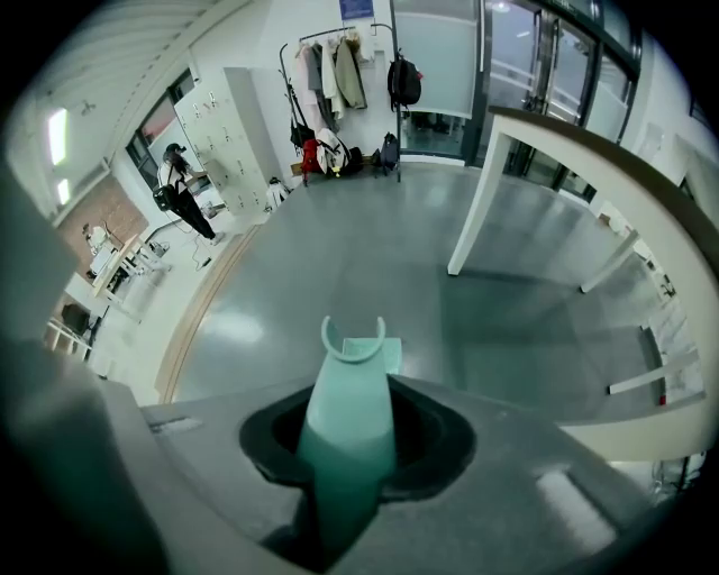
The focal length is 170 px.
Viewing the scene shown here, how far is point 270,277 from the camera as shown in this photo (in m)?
0.968

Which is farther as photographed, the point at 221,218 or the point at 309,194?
the point at 221,218

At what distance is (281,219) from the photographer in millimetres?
1338

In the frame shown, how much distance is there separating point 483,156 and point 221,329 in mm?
3272

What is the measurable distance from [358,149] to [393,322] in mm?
1898

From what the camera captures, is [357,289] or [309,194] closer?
[357,289]

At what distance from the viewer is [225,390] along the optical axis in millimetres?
620

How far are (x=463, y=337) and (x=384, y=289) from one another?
428 mm

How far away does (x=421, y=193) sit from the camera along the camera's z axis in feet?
4.412

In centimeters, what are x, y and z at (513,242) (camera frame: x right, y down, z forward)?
(108.3, -33.0, 94.9)

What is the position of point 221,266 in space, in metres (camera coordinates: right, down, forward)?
(-1.285, -0.199, 1.300)

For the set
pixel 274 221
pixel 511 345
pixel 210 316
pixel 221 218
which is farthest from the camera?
pixel 221 218

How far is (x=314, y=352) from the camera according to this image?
699 mm

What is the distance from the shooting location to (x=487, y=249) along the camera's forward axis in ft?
3.040

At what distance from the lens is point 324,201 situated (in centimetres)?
140.5

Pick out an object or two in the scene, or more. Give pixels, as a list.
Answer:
- pan (392, 355)

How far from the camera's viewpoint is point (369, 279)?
0.880 metres

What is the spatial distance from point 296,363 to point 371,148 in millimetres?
2175
